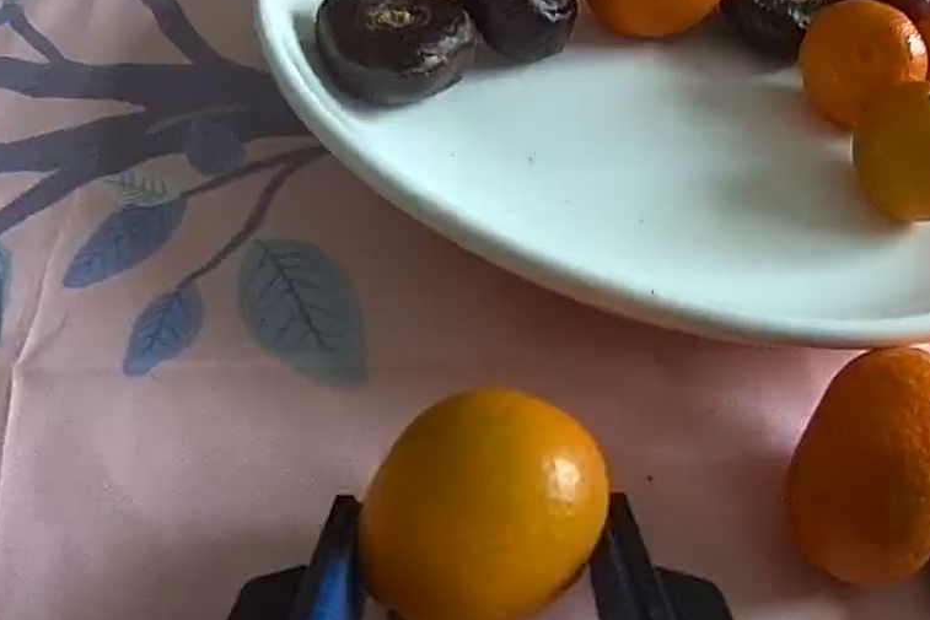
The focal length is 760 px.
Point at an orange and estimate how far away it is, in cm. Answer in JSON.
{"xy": [484, 513], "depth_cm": 9.9}
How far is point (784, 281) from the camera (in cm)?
16.8
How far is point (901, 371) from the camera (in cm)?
11.7
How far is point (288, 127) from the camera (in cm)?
19.9
